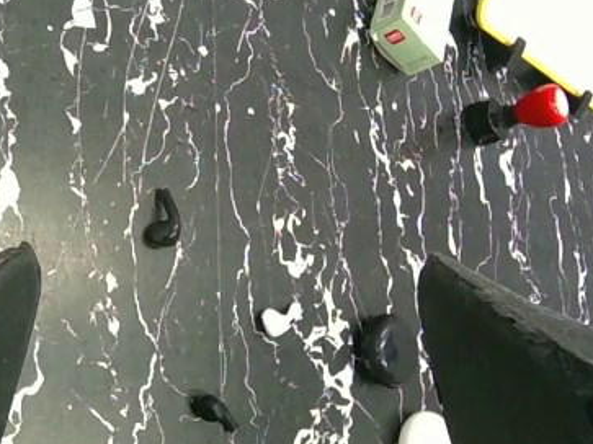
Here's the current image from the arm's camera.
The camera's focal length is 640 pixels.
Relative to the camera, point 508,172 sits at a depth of 633 millimeters.
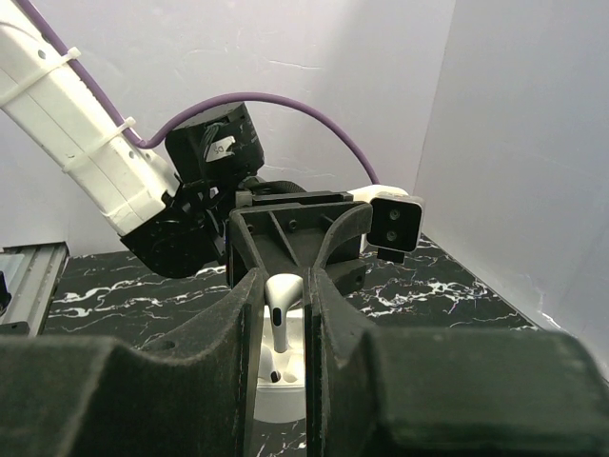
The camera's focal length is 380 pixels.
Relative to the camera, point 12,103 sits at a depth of 253 millimeters.
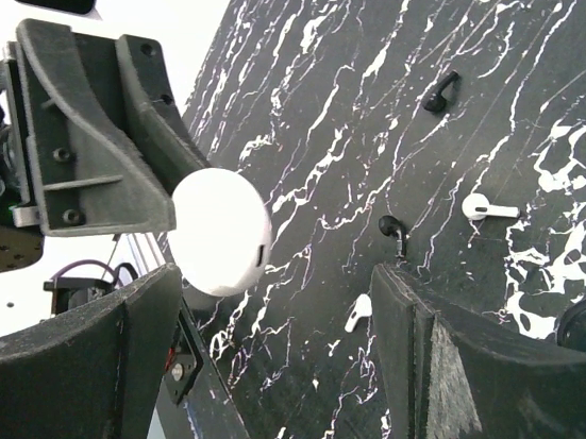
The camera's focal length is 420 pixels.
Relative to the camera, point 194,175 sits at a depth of 163 millimeters.
